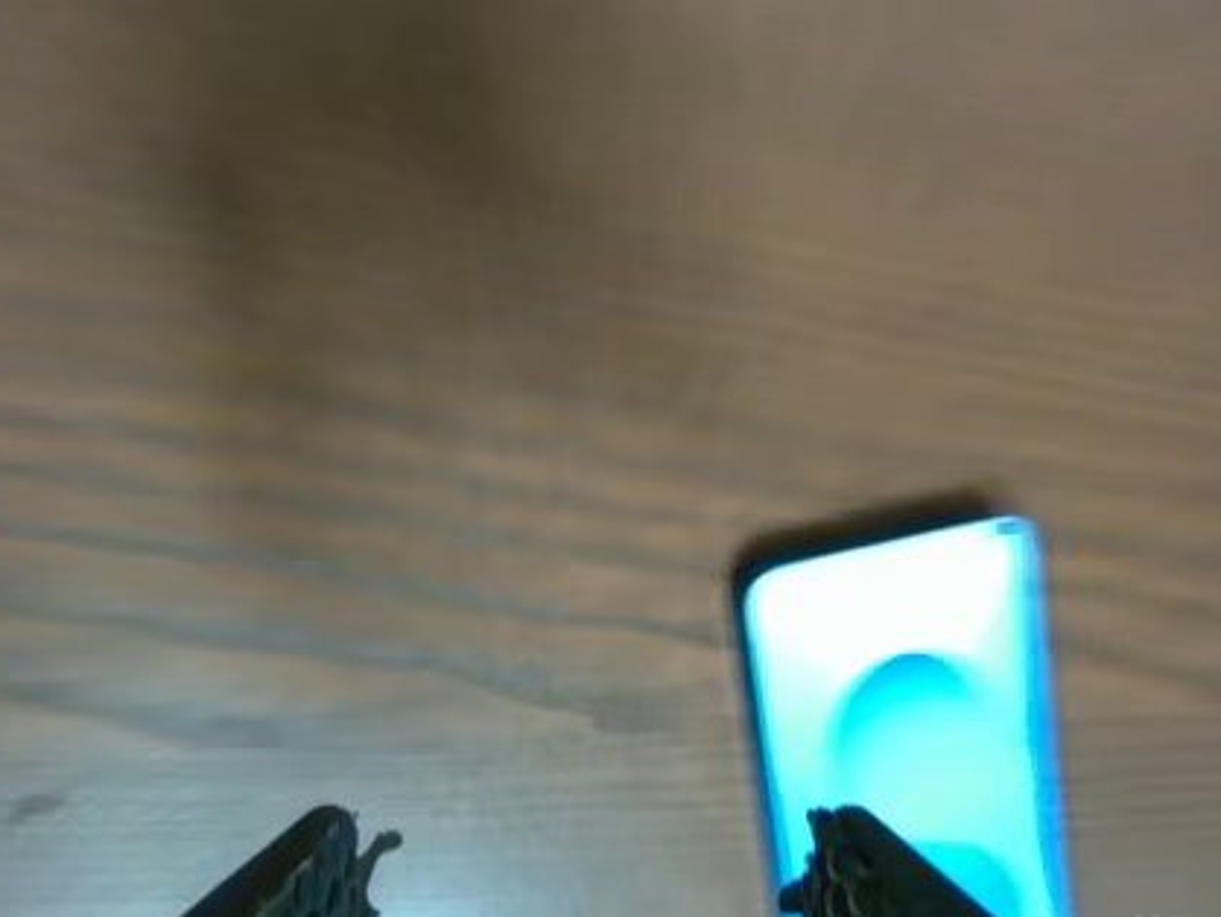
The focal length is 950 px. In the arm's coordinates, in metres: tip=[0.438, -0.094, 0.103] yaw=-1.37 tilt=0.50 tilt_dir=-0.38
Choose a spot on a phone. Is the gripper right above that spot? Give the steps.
Phone: at (883, 597)
Going straight down, the gripper lands at: (421, 666)
Offset right in the picture ≈ 0.103 m
Offset up in the picture ≈ 0.014 m
Picture right, in the arm's axes = (cos(yaw), sin(yaw)) = (cos(-1.37), sin(-1.37)) = (0.199, -0.980)
Picture up, in the arm's axes = (-sin(yaw), cos(yaw)) = (0.980, 0.199)
Move = offset right × picture right + offset up × picture up = 0.103 × (0.199, -0.980) + 0.014 × (0.980, 0.199) = (0.034, -0.098) m
Goal = tip + move = (0.438, -0.094) + (0.034, -0.098) = (0.472, -0.192) m
Length of the move = √(0.034² + (-0.098)²) = 0.104 m
Lined up (within 0.02 m)? 0.104 ≥ 0.02, so no
